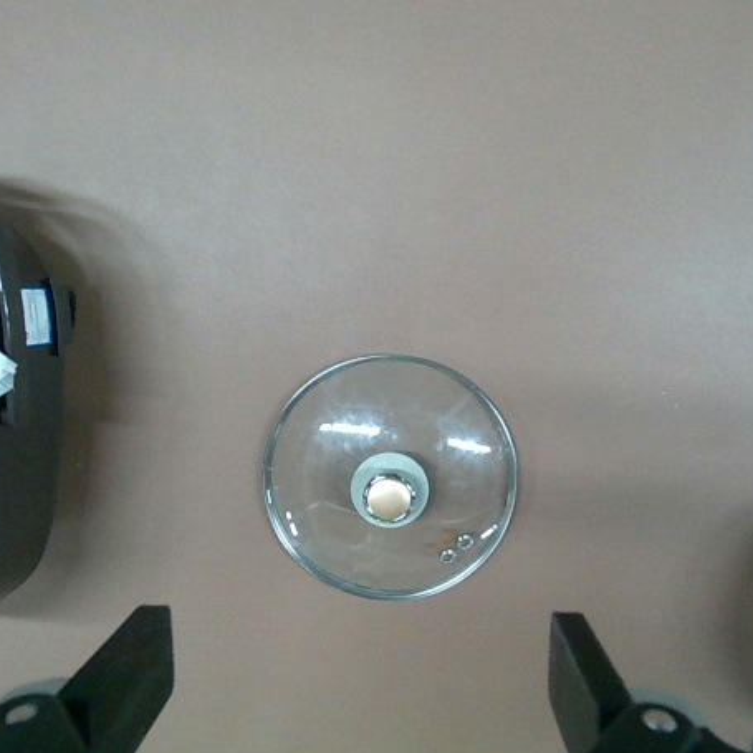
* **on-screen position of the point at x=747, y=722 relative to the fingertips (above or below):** below
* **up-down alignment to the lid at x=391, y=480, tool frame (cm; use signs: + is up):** -4
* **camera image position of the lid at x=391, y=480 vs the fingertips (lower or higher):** higher
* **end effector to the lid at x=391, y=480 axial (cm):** 39
